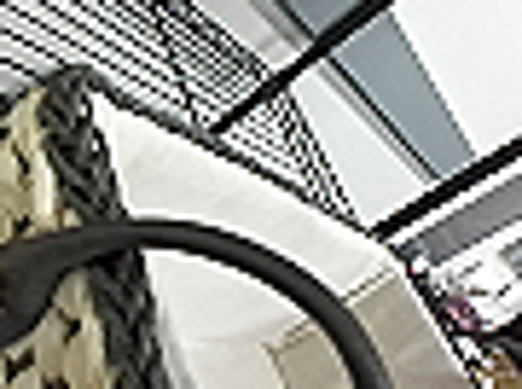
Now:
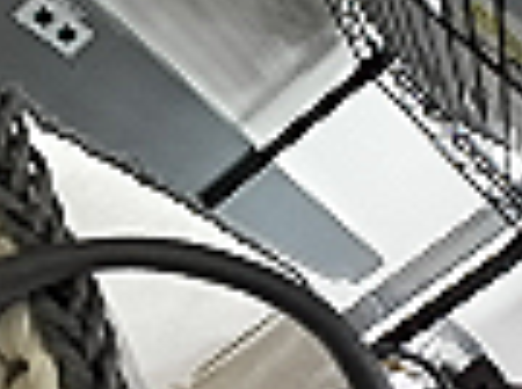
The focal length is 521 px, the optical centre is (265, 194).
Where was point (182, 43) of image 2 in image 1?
out of view
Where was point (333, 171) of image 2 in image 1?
[447, 42]
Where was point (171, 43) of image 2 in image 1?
out of view
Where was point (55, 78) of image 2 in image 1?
out of view
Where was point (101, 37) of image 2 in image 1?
out of view
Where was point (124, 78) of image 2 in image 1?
out of view
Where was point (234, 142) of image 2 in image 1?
out of view
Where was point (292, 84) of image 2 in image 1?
out of view
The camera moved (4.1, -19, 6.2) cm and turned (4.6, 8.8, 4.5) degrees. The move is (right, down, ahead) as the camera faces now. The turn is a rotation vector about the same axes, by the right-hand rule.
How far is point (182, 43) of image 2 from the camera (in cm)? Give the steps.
Same point in image 1: out of view, so can't triangulate
Depth ≈ 62.8 cm
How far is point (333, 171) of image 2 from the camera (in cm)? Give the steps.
Same point in image 1: (447, 42)
Lens distortion: small
Corrected for the turn = (447, 42) rotated by (-4.6, -8.8, -4.5) degrees = (349, 81)
Shift in y = 81 - 171 = -90 px
Pixels from centre = 81 - 194 = -113 px
Depth = (focal length × move down - pixels from centre × move ahead) / shift = (521 × (-19) - (-113) × 6.2) / (-90) = (-9899 - (-700.6)) / (-90) = -9198.4 / (-90) = 102.2 cm
